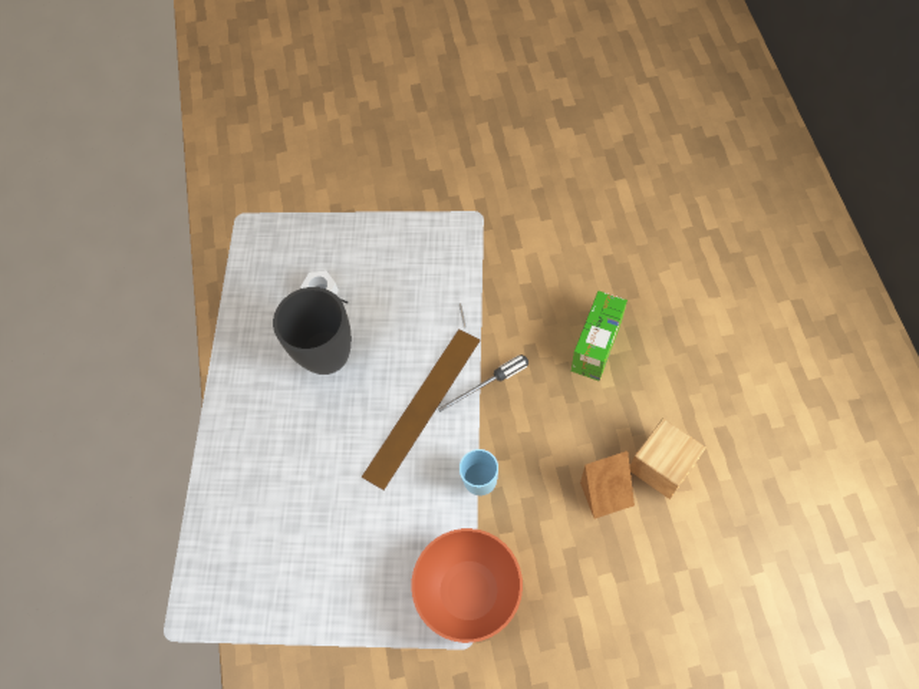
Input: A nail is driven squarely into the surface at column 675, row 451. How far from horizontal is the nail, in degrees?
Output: 90°
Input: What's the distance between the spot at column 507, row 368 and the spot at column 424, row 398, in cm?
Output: 10.5 centimetres
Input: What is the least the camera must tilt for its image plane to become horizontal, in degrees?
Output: 26°
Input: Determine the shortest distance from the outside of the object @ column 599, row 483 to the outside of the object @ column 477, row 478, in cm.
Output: 9.2 centimetres
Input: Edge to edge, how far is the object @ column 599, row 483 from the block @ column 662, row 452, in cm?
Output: 0.9 centimetres
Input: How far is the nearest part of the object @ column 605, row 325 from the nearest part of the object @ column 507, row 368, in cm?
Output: 5.1 centimetres
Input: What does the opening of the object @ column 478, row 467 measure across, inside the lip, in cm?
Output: 3.9 centimetres
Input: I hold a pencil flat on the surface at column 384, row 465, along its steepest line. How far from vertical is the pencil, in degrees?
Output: 90°
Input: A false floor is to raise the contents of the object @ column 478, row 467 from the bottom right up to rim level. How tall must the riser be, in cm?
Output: 4.0 centimetres
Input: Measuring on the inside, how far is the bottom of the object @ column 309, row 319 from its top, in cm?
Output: 8.7 centimetres
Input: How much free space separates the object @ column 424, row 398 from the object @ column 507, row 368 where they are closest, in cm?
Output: 0.6 centimetres
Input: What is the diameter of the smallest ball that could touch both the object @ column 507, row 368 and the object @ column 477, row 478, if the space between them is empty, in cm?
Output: 7.2 centimetres
